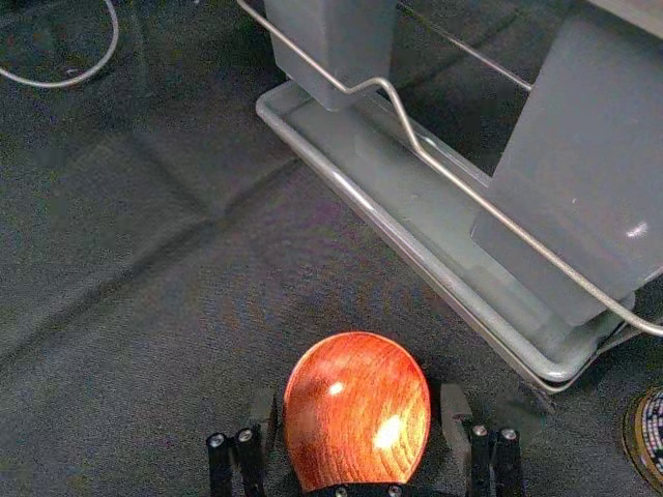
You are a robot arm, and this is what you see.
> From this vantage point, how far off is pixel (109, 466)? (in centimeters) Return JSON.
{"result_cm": 18.4}
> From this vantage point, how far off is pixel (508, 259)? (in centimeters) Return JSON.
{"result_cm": 17.3}
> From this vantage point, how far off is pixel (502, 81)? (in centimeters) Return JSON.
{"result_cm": 28.9}
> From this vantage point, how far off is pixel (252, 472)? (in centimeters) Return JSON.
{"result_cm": 12.3}
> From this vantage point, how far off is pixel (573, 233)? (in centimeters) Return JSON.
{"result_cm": 13.4}
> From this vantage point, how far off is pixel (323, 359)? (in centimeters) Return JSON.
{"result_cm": 17.9}
